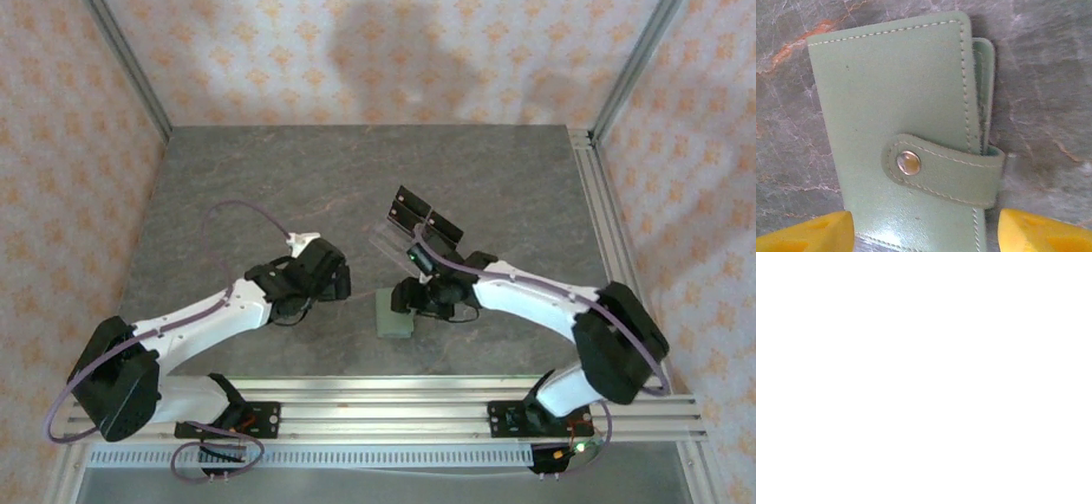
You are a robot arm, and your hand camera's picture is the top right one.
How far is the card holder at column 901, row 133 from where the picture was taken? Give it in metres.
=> roughly 0.105 metres
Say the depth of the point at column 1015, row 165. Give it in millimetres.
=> roughly 107 millimetres
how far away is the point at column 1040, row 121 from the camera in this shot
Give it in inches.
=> roughly 3.8 inches
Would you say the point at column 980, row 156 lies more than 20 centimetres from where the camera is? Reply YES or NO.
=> NO
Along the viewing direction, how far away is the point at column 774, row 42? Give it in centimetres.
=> roughly 14.1 centimetres
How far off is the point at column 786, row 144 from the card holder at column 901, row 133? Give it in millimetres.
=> roughly 102 millimetres
